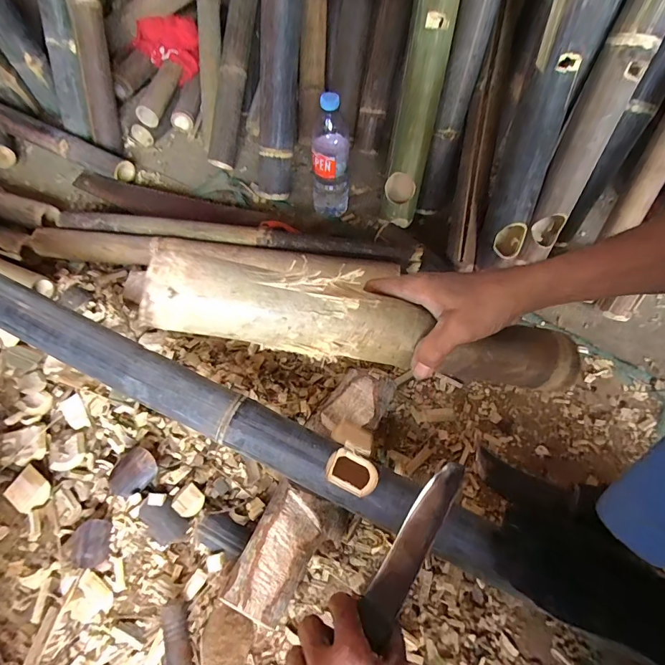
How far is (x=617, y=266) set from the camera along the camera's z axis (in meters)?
0.327

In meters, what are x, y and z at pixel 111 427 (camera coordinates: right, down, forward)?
(-0.306, 0.131, 0.555)

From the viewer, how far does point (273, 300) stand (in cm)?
32.4

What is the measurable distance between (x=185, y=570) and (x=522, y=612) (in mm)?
394

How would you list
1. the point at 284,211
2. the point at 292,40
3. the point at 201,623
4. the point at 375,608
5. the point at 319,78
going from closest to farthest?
the point at 375,608
the point at 201,623
the point at 292,40
the point at 284,211
the point at 319,78

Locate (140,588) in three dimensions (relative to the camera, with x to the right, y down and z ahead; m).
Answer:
(-0.222, 0.297, 0.465)

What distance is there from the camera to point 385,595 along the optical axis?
0.360 metres

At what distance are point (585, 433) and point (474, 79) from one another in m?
0.596

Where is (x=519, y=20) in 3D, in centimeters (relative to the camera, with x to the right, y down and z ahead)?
(38.8, -64.6, 83.1)

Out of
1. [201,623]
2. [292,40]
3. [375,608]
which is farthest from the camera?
[292,40]

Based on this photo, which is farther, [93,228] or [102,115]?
[102,115]

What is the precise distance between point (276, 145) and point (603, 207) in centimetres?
70.9

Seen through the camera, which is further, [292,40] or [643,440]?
[292,40]

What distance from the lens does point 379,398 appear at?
550 mm

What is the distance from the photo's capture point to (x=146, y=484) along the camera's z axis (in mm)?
517

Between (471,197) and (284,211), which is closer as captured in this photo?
(471,197)

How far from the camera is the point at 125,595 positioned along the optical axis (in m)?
0.461

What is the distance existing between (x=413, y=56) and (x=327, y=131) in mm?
172

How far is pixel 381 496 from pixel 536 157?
1.778 ft

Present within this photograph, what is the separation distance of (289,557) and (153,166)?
2.898 feet

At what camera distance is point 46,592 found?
1.502 feet

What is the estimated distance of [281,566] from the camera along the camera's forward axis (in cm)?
43.4

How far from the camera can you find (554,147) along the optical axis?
611 millimetres
